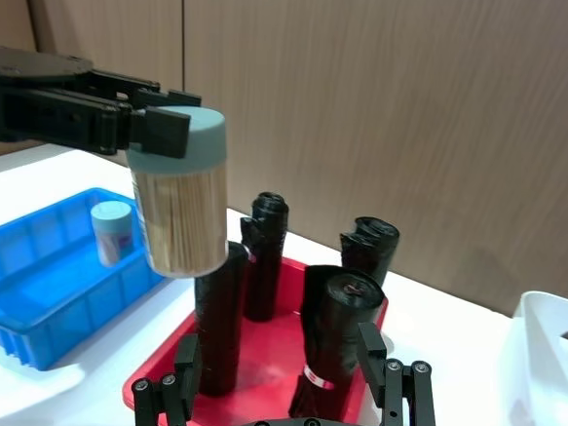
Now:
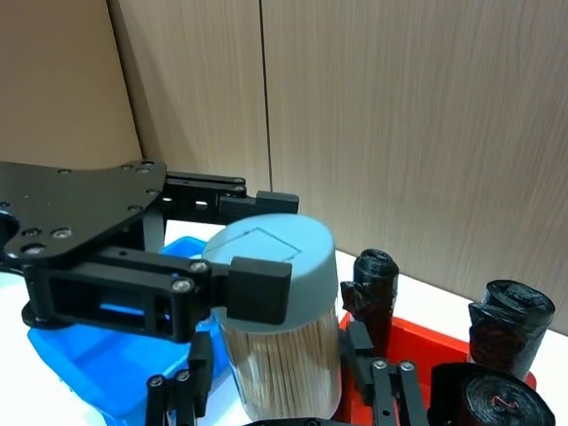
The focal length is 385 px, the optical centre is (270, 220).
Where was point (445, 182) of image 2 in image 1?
[336, 151]
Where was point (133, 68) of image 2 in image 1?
[45, 18]
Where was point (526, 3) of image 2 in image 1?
[399, 4]
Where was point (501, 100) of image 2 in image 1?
[380, 83]
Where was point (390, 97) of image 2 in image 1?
[294, 72]
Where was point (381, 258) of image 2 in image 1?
[275, 199]
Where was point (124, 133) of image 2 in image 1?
hidden
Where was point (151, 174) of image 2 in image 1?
[80, 63]
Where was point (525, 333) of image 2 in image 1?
[378, 254]
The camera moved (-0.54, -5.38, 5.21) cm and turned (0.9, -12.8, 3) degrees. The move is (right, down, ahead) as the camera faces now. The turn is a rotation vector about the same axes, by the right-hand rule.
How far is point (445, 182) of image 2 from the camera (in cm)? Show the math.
Same point in image 1: (336, 151)
Lens distortion: small
Without the rotation = (336, 151) rotated by (-0.9, 12.8, -3) degrees = (425, 147)
Shift in y = 147 − 182 = -35 px
Pixels from centre = 147 − 220 = -73 px
Depth = (focal length × move down − pixels from centre × move ahead) ÷ shift = (385 × (-5.38) − (-73) × 5.21) ÷ (-35) = (-2071.3 − (-380.33)) ÷ (-35) = -1690.97 ÷ (-35) = 48.3 cm
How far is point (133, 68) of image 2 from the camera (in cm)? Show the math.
Same point in image 1: (45, 18)
Lens distortion: small
Without the rotation = (45, 18) rotated by (-0.9, 12.8, -3) degrees = (141, 53)
Shift in y = 53 − 68 = -15 px
Pixels from centre = 53 − 220 = -167 px
Depth = (focal length × move down − pixels from centre × move ahead) ÷ shift = (385 × (-5.38) − (-167) × 5.21) ÷ (-15) = (-2071.3 − (-870.07)) ÷ (-15) = -1201.23 ÷ (-15) = 80.1 cm
